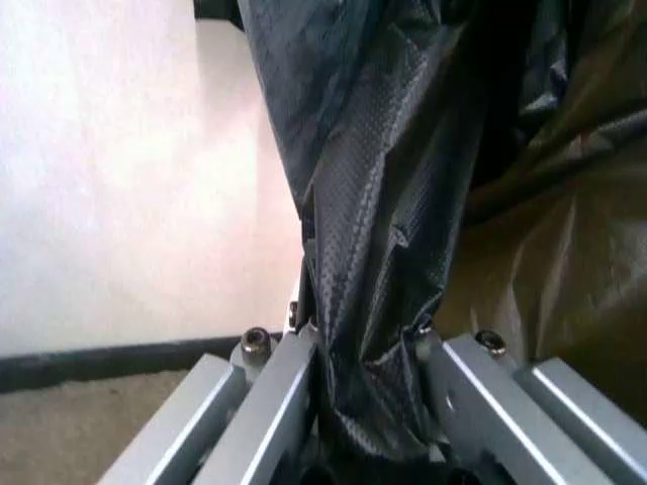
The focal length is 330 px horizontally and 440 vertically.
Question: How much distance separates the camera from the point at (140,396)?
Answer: 47.7 centimetres

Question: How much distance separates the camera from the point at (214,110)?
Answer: 31.6 centimetres

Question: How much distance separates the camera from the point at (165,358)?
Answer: 48.5 centimetres

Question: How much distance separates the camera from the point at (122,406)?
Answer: 46.5 centimetres

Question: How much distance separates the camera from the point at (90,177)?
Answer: 31.8 centimetres

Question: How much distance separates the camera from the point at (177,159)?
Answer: 33.2 centimetres

